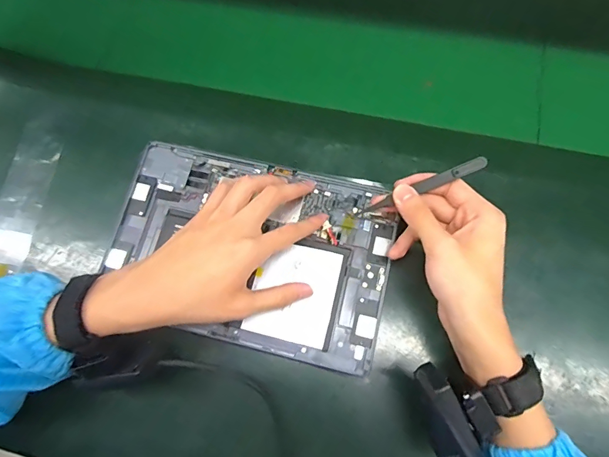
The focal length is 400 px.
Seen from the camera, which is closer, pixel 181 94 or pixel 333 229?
pixel 333 229

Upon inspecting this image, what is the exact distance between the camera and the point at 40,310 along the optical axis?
0.296 meters

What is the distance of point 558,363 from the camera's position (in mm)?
351

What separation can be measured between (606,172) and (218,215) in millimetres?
381

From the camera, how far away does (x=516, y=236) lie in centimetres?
38.0

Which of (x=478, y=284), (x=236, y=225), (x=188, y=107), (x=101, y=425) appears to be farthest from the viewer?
(x=188, y=107)

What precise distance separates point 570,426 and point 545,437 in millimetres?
89

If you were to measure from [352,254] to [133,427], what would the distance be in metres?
0.249

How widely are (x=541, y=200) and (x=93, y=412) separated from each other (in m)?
0.472

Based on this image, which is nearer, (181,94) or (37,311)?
(37,311)

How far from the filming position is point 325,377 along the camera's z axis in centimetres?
35.8

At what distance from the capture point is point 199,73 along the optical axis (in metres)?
0.545

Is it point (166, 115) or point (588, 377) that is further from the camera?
point (166, 115)

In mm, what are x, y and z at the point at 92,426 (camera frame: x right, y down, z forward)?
(-193, 180, 360)

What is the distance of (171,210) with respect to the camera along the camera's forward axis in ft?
1.237

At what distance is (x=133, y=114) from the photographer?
0.442 m

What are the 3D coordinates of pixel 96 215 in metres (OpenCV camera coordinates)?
(-0.217, -0.013, 0.413)

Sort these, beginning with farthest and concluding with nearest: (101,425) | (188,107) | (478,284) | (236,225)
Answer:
(188,107), (101,425), (236,225), (478,284)

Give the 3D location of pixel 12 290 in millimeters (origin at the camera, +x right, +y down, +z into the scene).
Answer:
(-227, 48, 308)

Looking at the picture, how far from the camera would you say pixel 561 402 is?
0.343m

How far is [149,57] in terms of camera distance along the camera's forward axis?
20.00 inches

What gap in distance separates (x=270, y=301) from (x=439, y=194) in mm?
163

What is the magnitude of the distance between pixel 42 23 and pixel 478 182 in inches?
21.42
